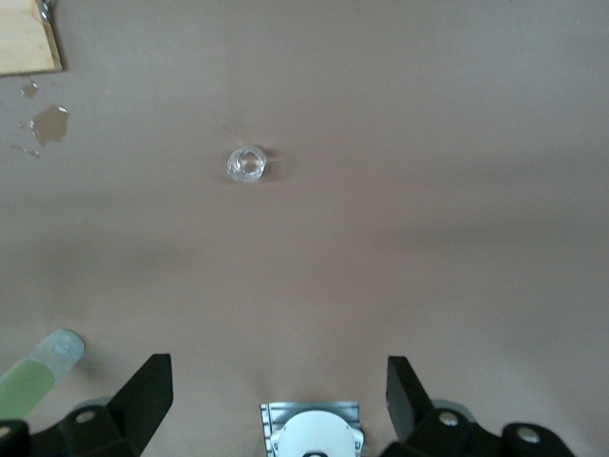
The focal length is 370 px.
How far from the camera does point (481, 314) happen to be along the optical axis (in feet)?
2.13

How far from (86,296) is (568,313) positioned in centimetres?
86.4

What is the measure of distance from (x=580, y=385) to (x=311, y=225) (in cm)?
60.7

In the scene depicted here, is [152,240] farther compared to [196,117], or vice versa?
[152,240]

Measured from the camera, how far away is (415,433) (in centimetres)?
10.3

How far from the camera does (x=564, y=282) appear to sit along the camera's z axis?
624mm

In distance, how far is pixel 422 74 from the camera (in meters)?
0.52

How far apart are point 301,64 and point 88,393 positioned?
29.55 inches

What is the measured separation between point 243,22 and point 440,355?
25.39 inches

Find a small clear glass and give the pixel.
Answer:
(247, 164)

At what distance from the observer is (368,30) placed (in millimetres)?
501

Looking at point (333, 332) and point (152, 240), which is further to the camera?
point (333, 332)

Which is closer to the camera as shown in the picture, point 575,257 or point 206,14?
point 206,14

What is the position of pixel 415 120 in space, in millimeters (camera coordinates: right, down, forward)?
(159, -161, 540)

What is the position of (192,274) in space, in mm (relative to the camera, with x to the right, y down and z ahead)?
(-199, 77, 640)

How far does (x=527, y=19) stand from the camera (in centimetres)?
49.1

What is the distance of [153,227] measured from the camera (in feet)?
2.01

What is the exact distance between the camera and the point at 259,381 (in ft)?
2.36
